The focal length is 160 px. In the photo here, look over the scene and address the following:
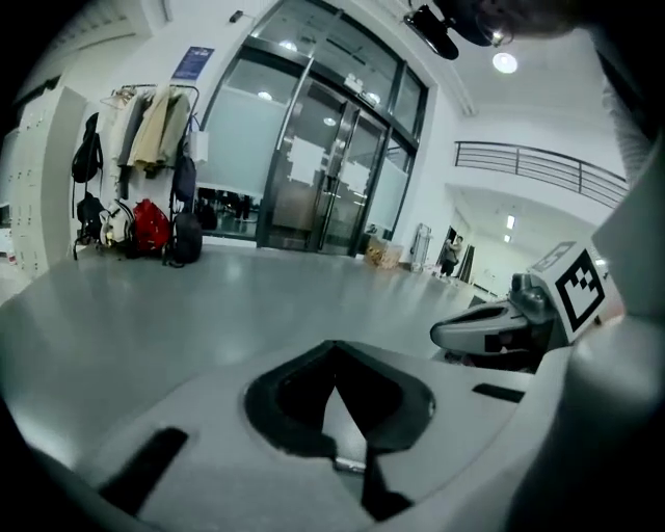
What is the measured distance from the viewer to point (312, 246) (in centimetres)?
250.3

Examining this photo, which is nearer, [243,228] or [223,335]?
[223,335]

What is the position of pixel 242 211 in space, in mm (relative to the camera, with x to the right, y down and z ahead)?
(-1161, -664, 1802)

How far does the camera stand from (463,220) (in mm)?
5484

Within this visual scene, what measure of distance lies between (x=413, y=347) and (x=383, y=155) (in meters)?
3.00

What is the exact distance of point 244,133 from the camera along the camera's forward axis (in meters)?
1.42

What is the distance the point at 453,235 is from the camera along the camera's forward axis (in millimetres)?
5156

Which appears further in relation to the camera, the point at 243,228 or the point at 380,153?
the point at 380,153

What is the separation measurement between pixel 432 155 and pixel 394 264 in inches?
105.82

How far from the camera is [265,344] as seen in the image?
0.67 metres

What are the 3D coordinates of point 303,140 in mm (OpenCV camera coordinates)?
(-394, -1662, 1795)

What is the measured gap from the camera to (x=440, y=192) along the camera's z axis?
11.101 feet

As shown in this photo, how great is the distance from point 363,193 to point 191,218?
249.5 cm

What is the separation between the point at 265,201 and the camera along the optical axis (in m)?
1.84

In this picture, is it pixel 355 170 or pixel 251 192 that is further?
pixel 355 170

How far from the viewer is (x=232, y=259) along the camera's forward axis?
144.9 centimetres

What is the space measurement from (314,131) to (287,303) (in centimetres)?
225.8

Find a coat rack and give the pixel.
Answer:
(152, 127)
